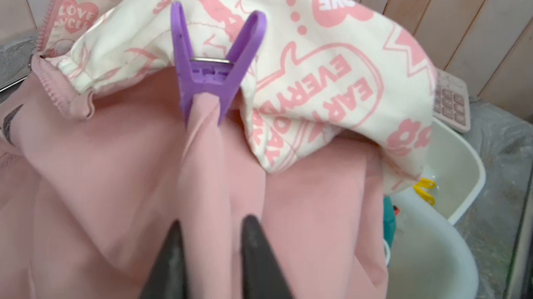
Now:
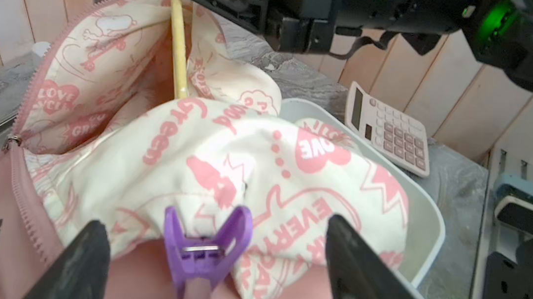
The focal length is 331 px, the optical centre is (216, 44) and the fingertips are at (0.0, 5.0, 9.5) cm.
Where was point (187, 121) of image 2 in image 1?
out of view
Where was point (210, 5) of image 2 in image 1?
out of view
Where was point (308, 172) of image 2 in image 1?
[326, 26]
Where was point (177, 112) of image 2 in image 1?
out of view
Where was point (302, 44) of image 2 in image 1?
out of view
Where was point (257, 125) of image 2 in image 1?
out of view
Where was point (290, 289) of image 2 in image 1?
[305, 163]
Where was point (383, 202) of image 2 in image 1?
[409, 65]
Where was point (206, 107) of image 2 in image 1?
out of view
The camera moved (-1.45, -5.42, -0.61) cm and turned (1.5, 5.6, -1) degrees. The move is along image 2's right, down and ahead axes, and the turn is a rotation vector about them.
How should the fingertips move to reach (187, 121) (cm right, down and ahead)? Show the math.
Same point in image 1: out of view, so can't triangulate
Depth by eye ≈ 16.2 cm
Right of the camera ≈ -1.4 cm
Down from the camera ≈ 3.6 cm
Offset = (right, down, depth) − fingertips = (-1.4, 3.6, 16.2) − (0.0, 5.0, 9.5) = (-1.4, -1.4, 6.7) cm
Is that point where the fingertips would close? no
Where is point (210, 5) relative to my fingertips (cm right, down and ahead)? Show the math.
Same point in image 1: out of view, so can't triangulate
Depth by eye ≈ 19.0 cm
Right of the camera = (x − centre x) × depth / focal length = (210 − 216) × 19.0 / 331 = -0.3 cm
Down from the camera = (y − centre y) × depth / focal length = (5 − 44) × 19.0 / 331 = -2.2 cm
Offset = (right, down, depth) − fingertips = (-0.3, -2.2, 19.0) − (0.0, 5.0, 9.5) = (-0.3, -7.2, 9.5) cm
Is that point where the fingertips would close? no
